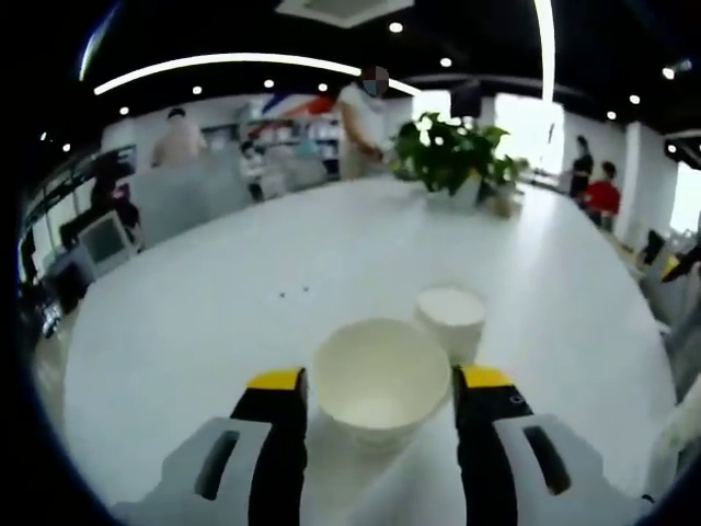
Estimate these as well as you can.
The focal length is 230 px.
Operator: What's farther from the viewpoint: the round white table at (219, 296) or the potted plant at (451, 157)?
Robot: potted plant
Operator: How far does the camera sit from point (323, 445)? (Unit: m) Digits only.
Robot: 0.137
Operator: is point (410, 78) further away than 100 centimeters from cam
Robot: Yep
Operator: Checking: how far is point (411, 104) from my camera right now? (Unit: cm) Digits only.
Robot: 456.4
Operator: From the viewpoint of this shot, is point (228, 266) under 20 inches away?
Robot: Yep
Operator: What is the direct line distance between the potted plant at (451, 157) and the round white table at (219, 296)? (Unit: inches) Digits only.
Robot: 23.8
